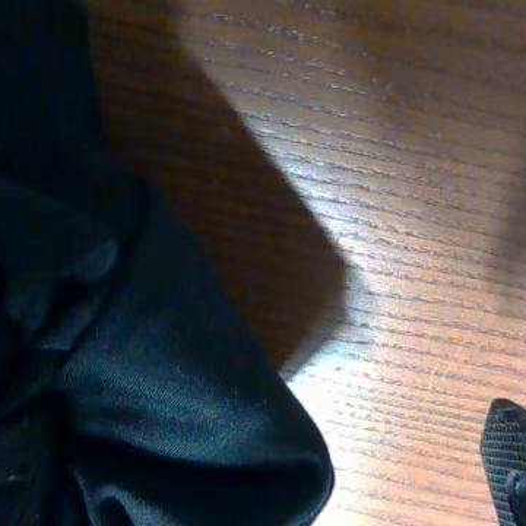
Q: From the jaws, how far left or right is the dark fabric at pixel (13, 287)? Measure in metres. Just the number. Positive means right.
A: -0.047
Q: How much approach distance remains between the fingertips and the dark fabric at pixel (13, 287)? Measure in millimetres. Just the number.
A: 5
